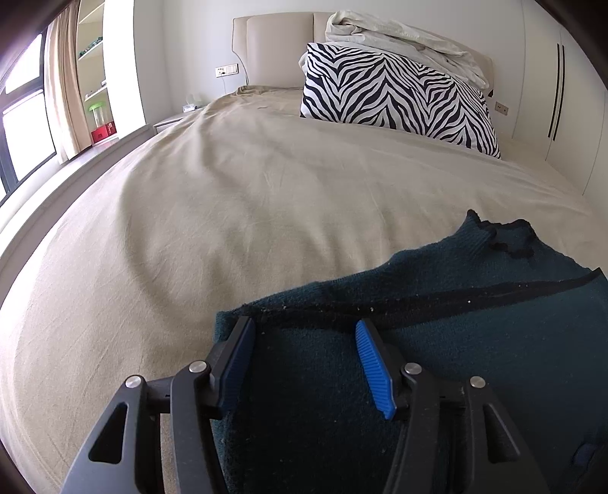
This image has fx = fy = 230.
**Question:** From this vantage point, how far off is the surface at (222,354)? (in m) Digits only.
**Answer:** 0.08

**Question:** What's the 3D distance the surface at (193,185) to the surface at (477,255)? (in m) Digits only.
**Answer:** 0.29

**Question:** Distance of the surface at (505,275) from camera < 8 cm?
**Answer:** no

